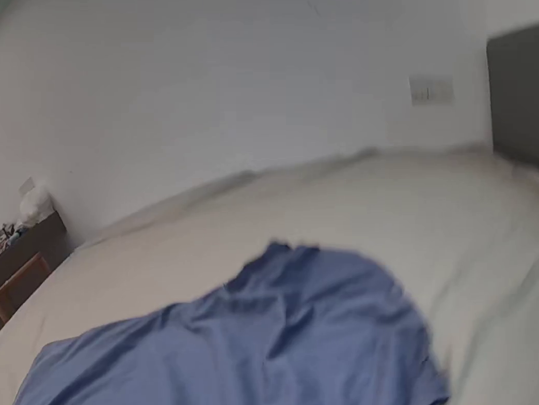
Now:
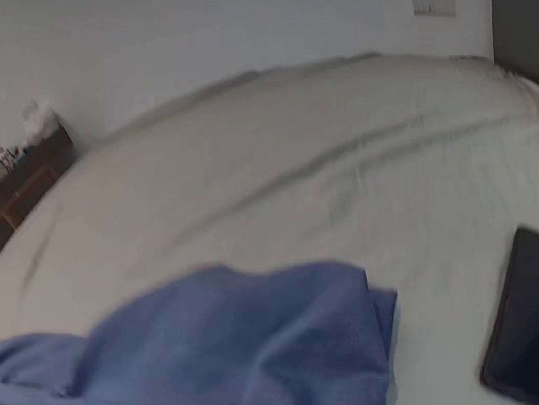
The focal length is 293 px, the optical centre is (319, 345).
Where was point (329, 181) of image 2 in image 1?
out of view
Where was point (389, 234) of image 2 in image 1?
out of view
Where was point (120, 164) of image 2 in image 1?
[103, 291]
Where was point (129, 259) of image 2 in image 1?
out of view
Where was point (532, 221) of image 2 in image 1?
out of view
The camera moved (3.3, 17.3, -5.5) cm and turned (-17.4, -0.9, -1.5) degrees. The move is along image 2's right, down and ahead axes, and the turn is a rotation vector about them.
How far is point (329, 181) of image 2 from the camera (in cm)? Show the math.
Match in image 1: out of view, so can't triangulate
Depth by eye ≈ 28.8 cm
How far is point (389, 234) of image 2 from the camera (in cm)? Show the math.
Match in image 1: out of view, so can't triangulate
Depth by eye ≈ 23.3 cm
